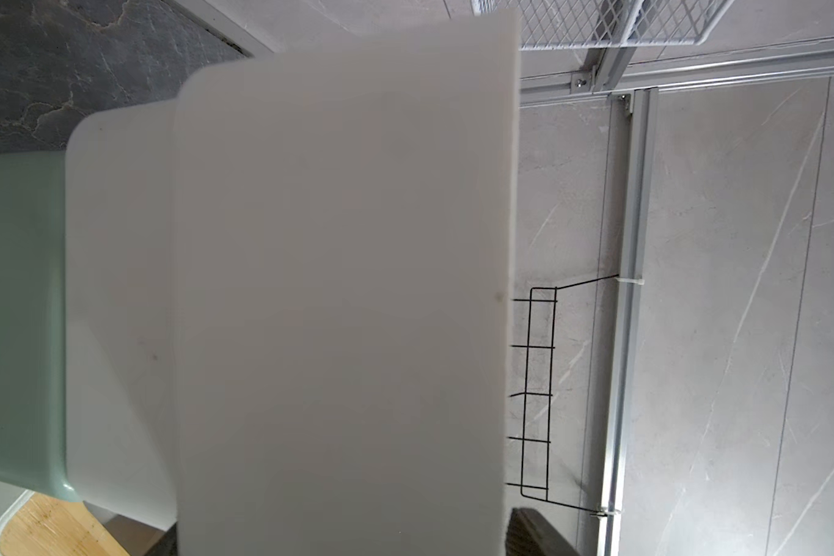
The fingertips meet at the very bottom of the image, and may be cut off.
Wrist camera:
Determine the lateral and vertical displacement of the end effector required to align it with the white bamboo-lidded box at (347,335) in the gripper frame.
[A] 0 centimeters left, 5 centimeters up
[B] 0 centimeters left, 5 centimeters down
[A]
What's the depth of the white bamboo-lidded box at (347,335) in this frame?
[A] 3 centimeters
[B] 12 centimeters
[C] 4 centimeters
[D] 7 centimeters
[D]
